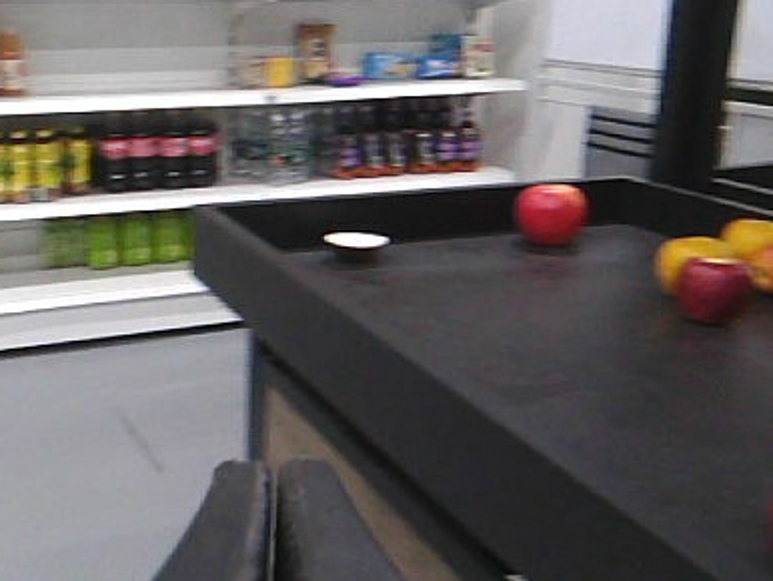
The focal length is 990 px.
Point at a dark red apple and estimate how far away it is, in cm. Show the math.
Location: (713, 285)
Opposite edges: (712, 257), (712, 323)
Span in the image = 323 - 257 = 66 px
Physical span ≈ 7.3 cm
Distance = focal length × physical span / span in the image = 990 × 7.3 / 66 = 109.5 cm
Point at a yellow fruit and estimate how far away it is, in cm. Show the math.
Location: (683, 247)
Opposite edges: (656, 274), (719, 238)
Span in the image = √((719 - 656)² + (274 - 238)²) = 73 px
Physical span ≈ 8.5 cm
Distance = focal length × physical span / span in the image = 990 × 8.5 / 73 = 115.3 cm
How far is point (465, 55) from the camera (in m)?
3.43
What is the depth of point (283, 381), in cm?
126.7
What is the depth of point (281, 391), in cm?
128.0
